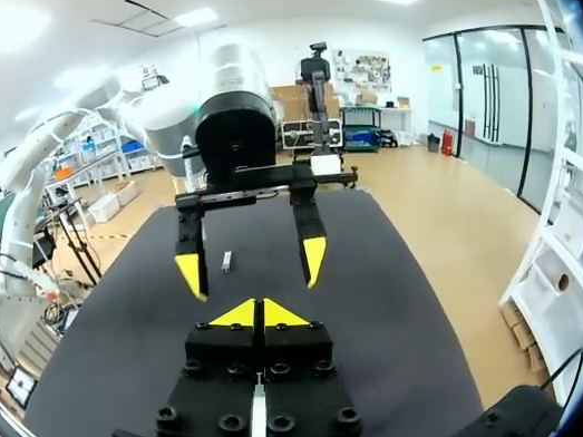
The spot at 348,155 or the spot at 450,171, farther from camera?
spot at 348,155

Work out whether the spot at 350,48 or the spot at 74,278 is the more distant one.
spot at 350,48

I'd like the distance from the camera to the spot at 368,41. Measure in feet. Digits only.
10.3

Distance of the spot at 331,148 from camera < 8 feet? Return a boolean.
False

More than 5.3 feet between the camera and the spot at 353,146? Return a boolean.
True

